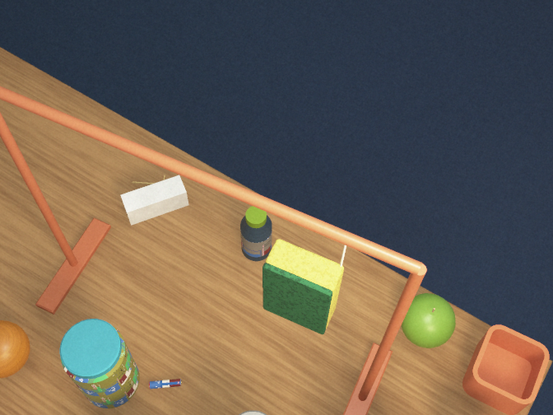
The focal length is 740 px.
**Question:** For my depth test, please say which of point x=147, y=366 and the sponge at x=300, y=286 is the farther object.
**Answer:** It would be point x=147, y=366.

**Question:** Please tell me the depth of the battery at x=164, y=384 as seen from the camera. In cm, please.
**Answer:** It's roughly 103.1 centimeters from the lens.

**Question:** What is the true 3D distance from the bottle at x=256, y=234 to the sponge at x=300, y=286? In cm, please.
**Answer:** 35.8 centimeters or so.

**Question:** Please compute the straight-line distance between the jar at x=99, y=363 and the battery at x=164, y=384. In cm, please.
**Answer:** ~15.5 centimeters

**Question:** Estimate depth: the jar at x=99, y=363. In cm, please.
**Answer:** Depth: 90.0 centimeters.

**Question:** Q: distance between point x=369, y=86 and point x=147, y=366? In cm, please.
**Answer:** It's about 165.0 centimeters.

